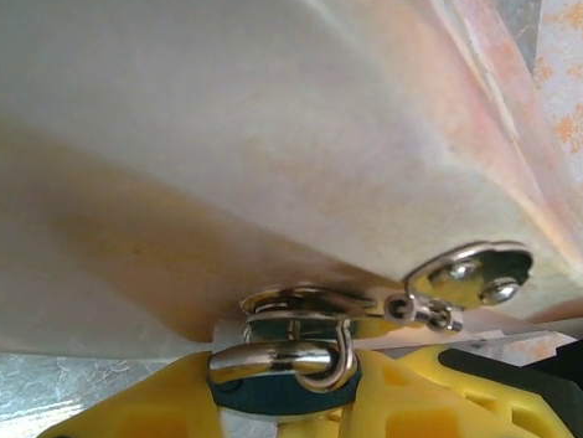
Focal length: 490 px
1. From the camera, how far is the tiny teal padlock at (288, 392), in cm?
Around 8.3cm.
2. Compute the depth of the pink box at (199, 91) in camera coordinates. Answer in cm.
Around 4.2cm.
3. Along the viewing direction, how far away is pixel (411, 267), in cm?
Around 7.2cm.
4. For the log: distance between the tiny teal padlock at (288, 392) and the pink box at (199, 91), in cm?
Around 5.8cm.
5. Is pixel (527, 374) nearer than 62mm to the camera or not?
No.
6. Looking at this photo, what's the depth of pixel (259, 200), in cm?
Around 5.6cm.
